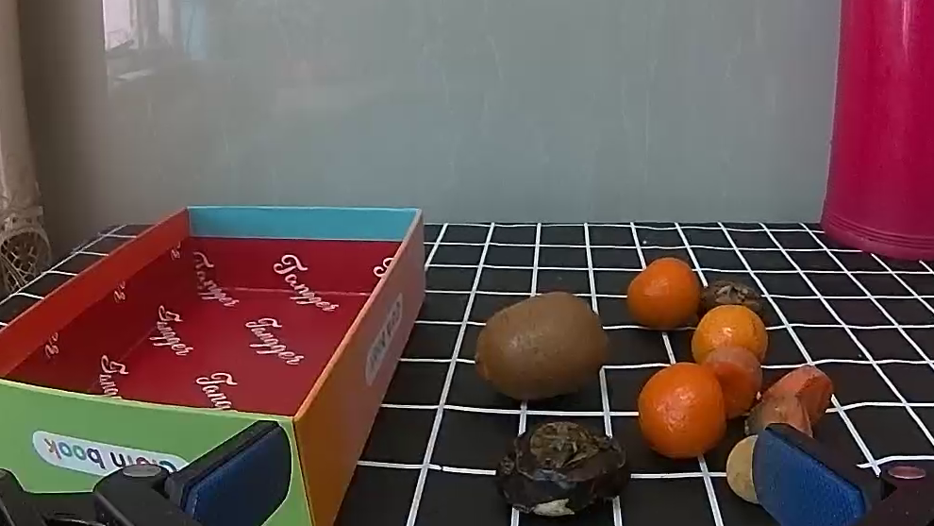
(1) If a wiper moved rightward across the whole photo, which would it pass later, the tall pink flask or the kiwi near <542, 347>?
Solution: The tall pink flask.
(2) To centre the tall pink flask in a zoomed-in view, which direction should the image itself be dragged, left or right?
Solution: Left.
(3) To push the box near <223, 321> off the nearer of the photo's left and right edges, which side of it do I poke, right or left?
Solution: Right.
